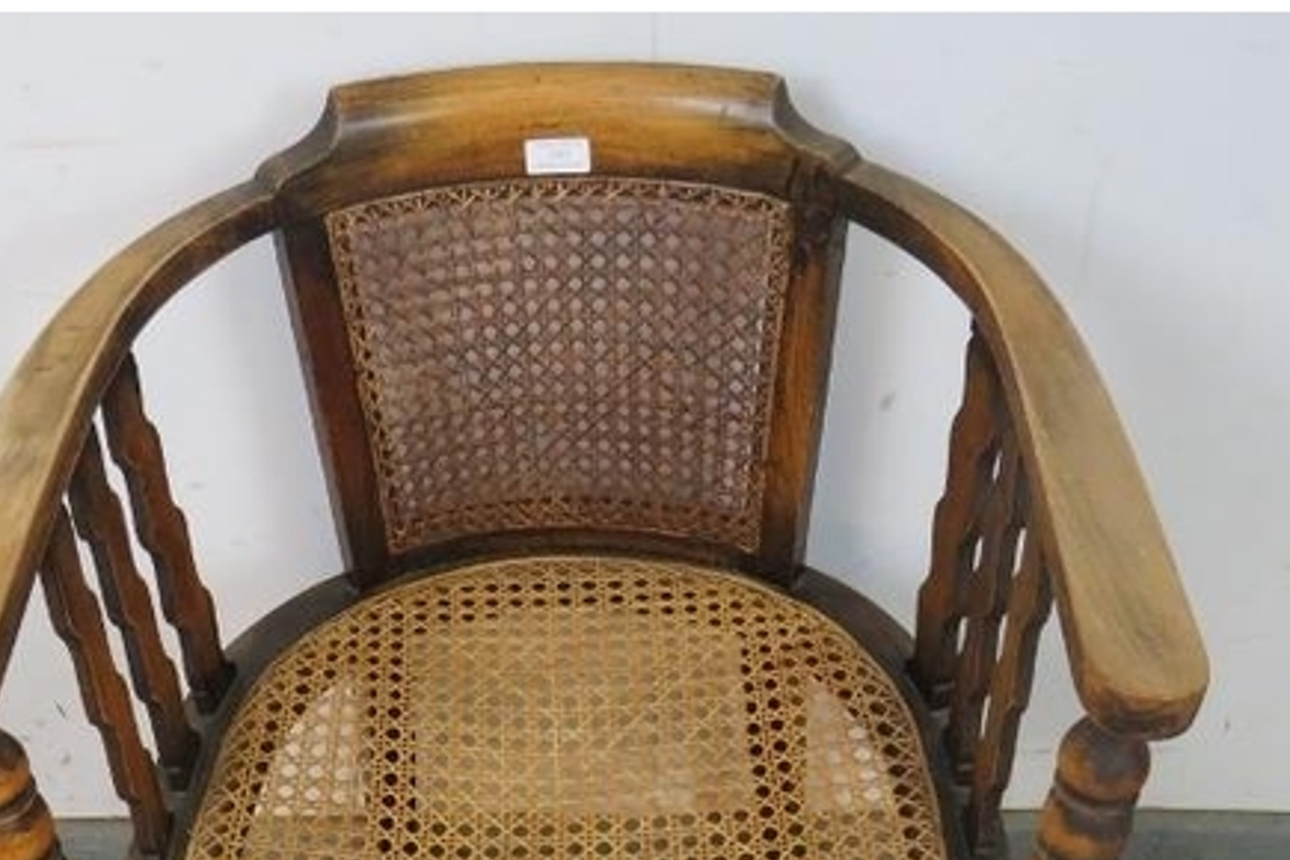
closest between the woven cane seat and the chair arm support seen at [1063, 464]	the chair arm support
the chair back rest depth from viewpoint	4.8 feet
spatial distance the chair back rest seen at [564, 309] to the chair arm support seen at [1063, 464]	1.2 feet
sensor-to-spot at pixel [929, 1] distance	4.6 feet
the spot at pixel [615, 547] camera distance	5.0 feet
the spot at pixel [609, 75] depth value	4.5 feet
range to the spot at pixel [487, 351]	4.8 feet
